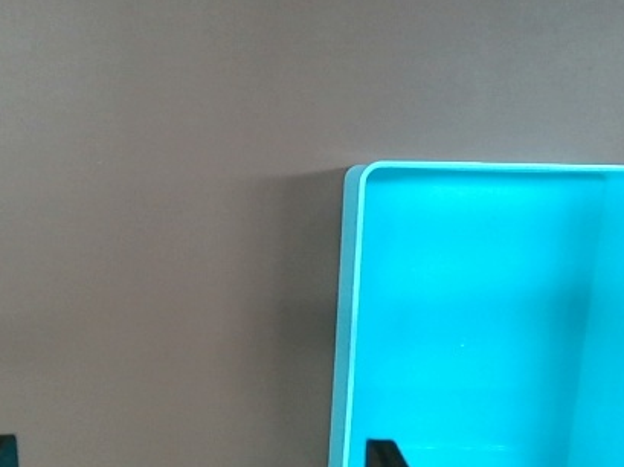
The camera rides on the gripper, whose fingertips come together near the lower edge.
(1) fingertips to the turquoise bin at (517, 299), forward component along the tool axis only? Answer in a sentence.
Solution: Depth-wise, along the approach, the turquoise bin at (517, 299) lies in front of the fingers by 33.9 cm.
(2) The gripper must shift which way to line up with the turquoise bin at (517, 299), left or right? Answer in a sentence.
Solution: Measured against the claw, the turquoise bin at (517, 299) lies right.
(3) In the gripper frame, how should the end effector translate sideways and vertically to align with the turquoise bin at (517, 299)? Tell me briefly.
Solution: Go 25.8 cm to the right and 3.4 cm down.
